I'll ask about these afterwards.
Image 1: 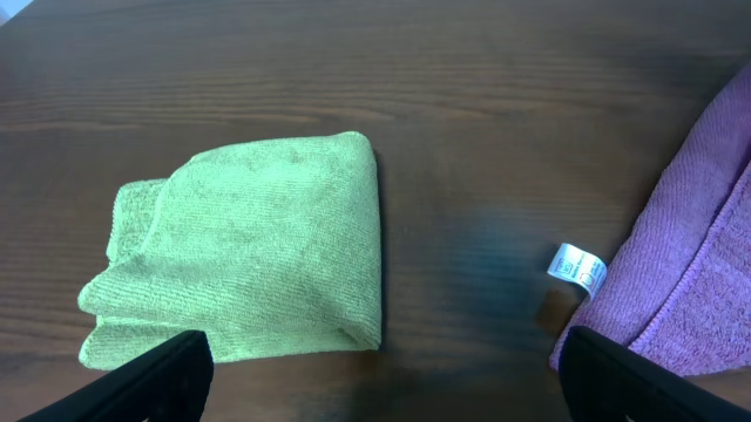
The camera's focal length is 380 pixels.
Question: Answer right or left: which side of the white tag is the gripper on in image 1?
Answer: Left.

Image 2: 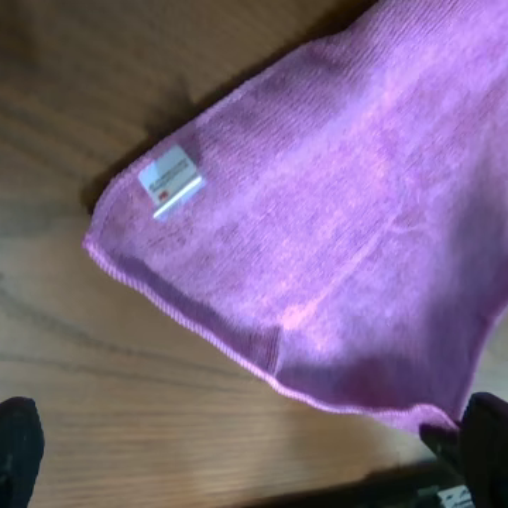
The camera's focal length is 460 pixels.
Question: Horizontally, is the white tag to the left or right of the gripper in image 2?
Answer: Left.

